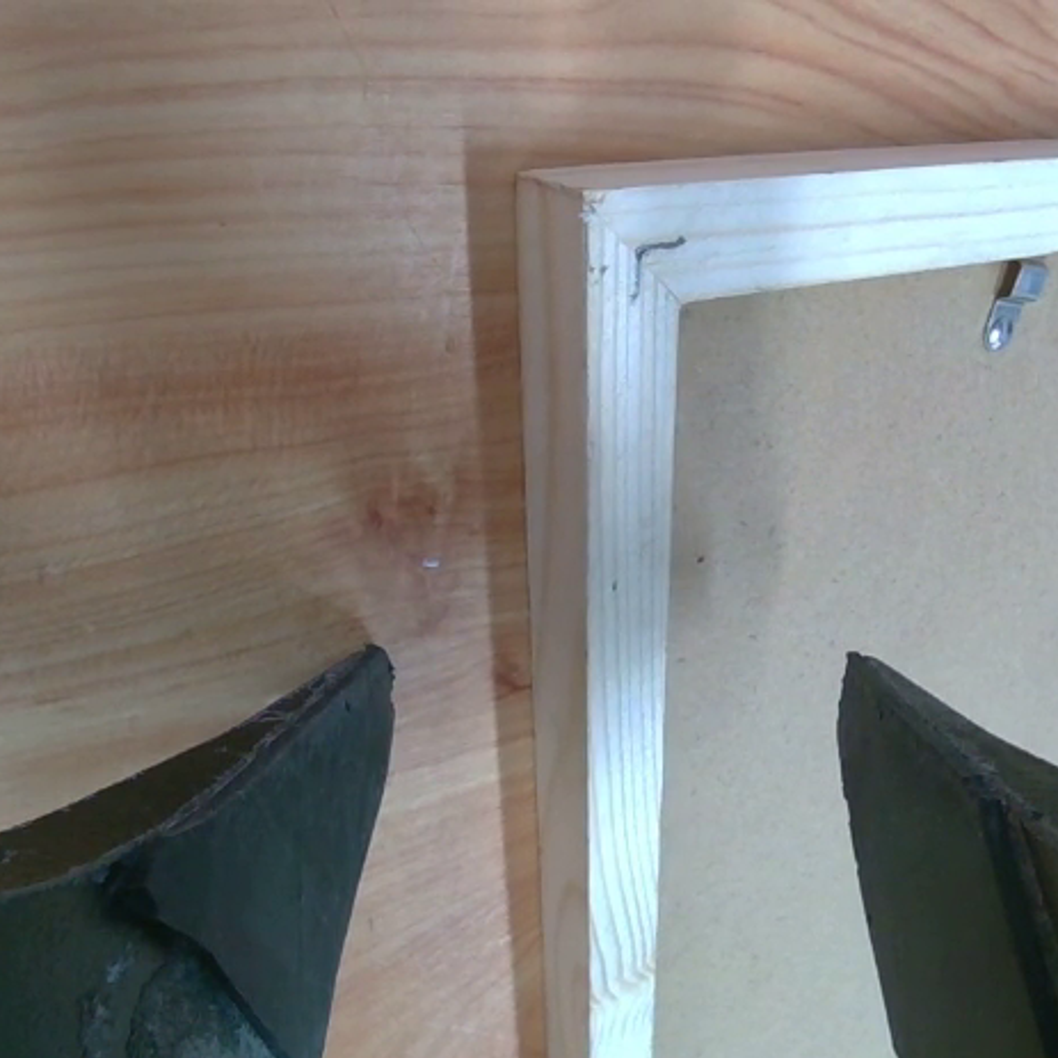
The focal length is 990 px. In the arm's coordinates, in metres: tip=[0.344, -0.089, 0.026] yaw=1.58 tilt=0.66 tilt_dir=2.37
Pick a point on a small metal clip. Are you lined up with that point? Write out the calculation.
Small metal clip: at (1022, 286)
Going straight down, the gripper lands at: (608, 673)
Gap right in the image ≈ 0.083 m
Gap up in the image ≈ 0.050 m
Image right, in the arm's axes = (cos(yaw), sin(yaw)) = (cos(1.58), sin(1.58)) = (-0.009, 1.000)
Image up, in the arm's axes = (-sin(yaw), cos(yaw)) = (-1.000, -0.009)
Move = gap right · image right + gap up · image up = 0.083 · (-0.009, 1.000) + 0.050 · (-1.000, -0.009) = (-0.051, 0.083) m
Target = tip + move = (0.344, -0.089) + (-0.051, 0.083) = (0.293, -0.006) m
Length of the move = √((-0.051)² + 0.083²) = 0.097 m
Lined up (within 0.02 m)? 0.097 ≥ 0.02, so no
